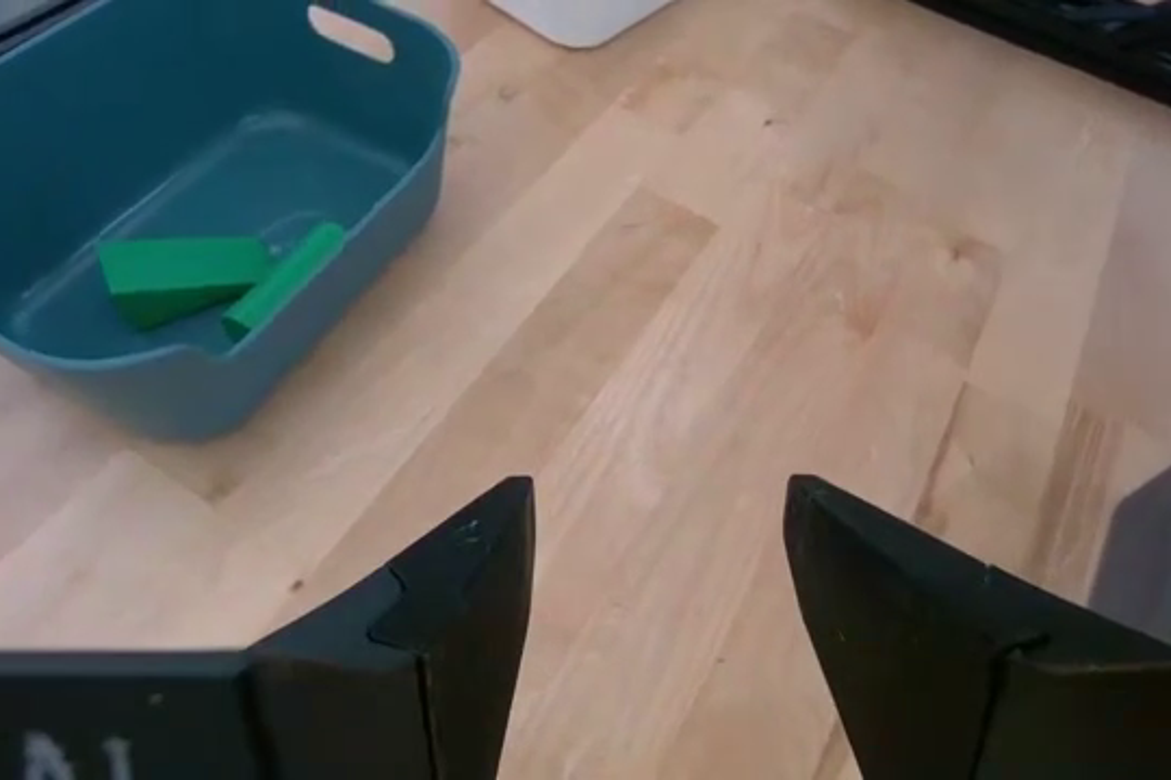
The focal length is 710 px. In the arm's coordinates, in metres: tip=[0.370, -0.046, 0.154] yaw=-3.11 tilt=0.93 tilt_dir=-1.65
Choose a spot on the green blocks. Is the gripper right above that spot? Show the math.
Green blocks: pixel (217, 276)
Spot straight below the gripper: (555, 697)
Error right in the picture ≈ -0.151 m
Error up in the picture ≈ 0.161 m
Picture right, in the arm's axes = (cos(yaw), sin(yaw)) = (cos(-3.11), sin(-3.11)) = (-1.000, -0.032)
Picture up, in the arm's axes = (-sin(yaw), cos(yaw)) = (0.032, -1.000)
Move = error right · picture right + error up · picture up = -0.151 · (-1.000, -0.032) + 0.161 · (0.032, -1.000) = (0.156, -0.156) m
Goal = tip + move = (0.370, -0.046) + (0.156, -0.156) = (0.526, -0.202) m
Length of the move = √(0.156² + (-0.156)²) = 0.221 m
Lined up (within 0.02 m)? 0.221 ≥ 0.02, so no
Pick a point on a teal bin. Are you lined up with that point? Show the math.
Teal bin: pixel (361, 120)
Spot straight below the gripper: (555, 697)
Error right in the picture ≈ -0.107 m
Error up in the picture ≈ 0.260 m
Picture right, in the arm's axes = (cos(yaw), sin(yaw)) = (cos(-3.11), sin(-3.11)) = (-1.000, -0.032)
Picture up, in the arm's axes = (-sin(yaw), cos(yaw)) = (0.032, -1.000)
Move = error right · picture right + error up · picture up = -0.107 · (-1.000, -0.032) + 0.260 · (0.032, -1.000) = (0.115, -0.257) m
Goal = tip + move = (0.370, -0.046) + (0.115, -0.257) = (0.485, -0.303) m
Length of the move = √(0.115² + (-0.257)²) = 0.282 m
Lined up (within 0.02 m)? 0.282 ≥ 0.02, so no
